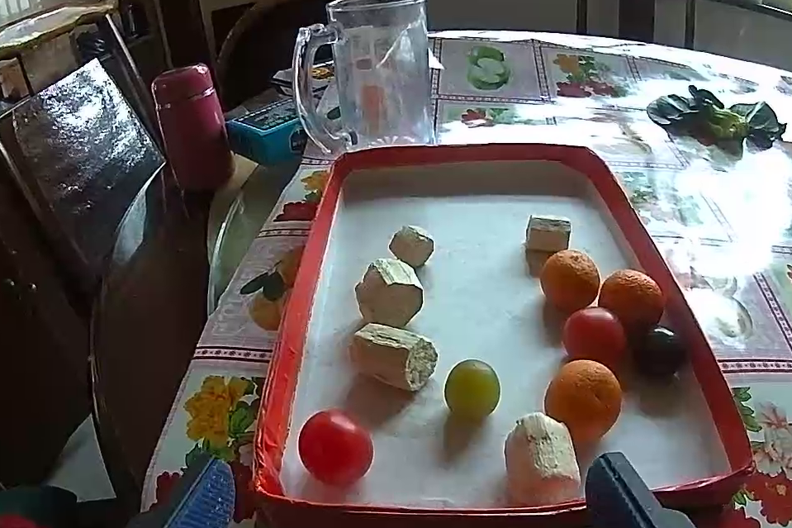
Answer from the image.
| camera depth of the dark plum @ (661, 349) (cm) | 23.0 |
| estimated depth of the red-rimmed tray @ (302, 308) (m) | 0.270 |
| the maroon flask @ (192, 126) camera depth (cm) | 46.2 |
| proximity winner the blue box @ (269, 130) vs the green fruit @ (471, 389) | green fruit |
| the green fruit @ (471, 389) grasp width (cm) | 2.5 |
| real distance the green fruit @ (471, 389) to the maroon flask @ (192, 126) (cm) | 41.6 |
